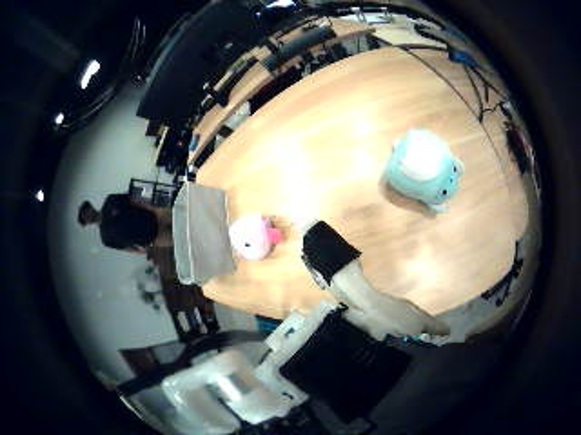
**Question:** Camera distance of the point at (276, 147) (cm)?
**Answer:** The depth is 39.2 centimetres.

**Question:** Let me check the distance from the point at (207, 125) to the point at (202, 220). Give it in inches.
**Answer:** roughly 24.6 inches

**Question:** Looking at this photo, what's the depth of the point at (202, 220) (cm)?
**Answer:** The depth is 40.3 centimetres.

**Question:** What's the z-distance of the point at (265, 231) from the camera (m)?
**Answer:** 0.308 metres, roughly.

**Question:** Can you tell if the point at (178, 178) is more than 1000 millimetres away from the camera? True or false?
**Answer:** true

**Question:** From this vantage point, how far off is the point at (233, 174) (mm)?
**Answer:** Its depth is about 512 millimetres.

